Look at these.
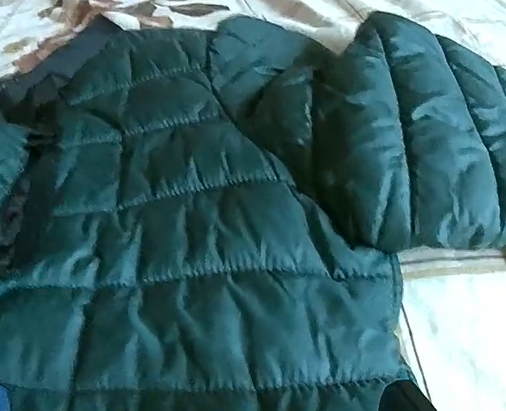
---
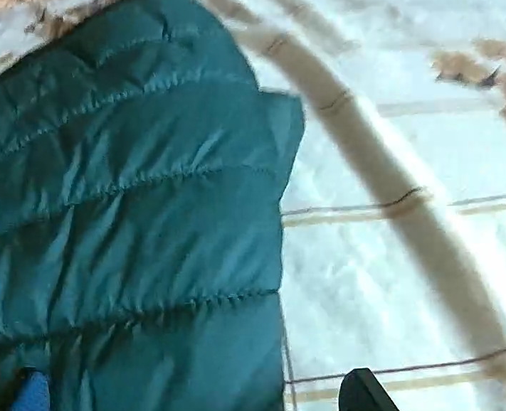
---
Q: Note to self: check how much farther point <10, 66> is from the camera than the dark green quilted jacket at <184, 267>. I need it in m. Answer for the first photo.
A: About 0.213 m further away.
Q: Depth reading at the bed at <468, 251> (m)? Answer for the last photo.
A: I'd say 0.202 m.
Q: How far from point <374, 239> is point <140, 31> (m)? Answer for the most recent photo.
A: Around 0.160 m, point to point.
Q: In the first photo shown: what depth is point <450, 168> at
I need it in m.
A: I'd say 0.180 m.
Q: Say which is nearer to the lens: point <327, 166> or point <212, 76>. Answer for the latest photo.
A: Point <212, 76> is closer.
